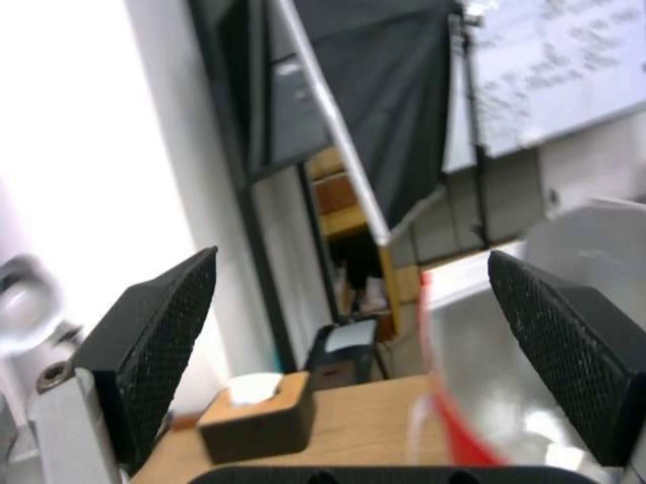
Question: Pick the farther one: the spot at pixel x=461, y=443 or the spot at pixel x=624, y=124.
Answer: It would be the spot at pixel x=624, y=124.

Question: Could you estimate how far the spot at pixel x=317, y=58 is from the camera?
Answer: Depth: 794 millimeters.

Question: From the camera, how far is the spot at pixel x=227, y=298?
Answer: That's 900 millimeters.

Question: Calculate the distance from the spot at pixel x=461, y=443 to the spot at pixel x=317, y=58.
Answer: About 749 millimeters apart.

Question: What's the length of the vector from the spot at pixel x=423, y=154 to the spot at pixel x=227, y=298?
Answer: Roughly 642 millimeters in a straight line.

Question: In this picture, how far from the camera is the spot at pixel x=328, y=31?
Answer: Close to 796 millimeters.

